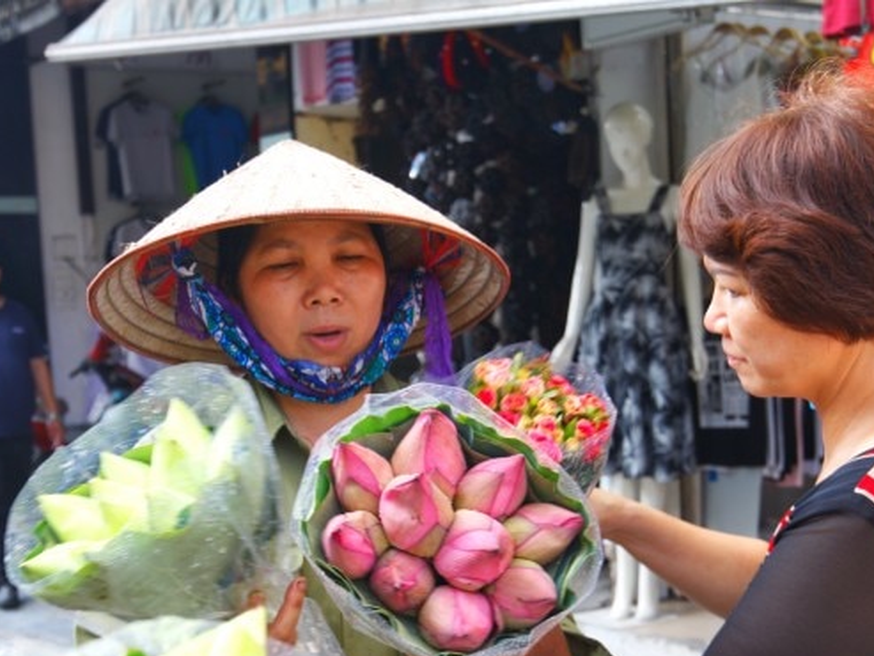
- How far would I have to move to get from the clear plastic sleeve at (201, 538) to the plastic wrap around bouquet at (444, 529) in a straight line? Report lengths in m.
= 0.225
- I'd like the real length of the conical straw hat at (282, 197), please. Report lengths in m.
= 0.436
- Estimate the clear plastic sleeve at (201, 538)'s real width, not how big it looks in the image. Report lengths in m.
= 0.234
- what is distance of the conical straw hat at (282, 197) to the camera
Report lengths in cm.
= 209.3
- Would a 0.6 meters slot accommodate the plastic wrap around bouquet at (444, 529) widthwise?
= Yes
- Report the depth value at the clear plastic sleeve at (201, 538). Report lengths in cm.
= 165.0
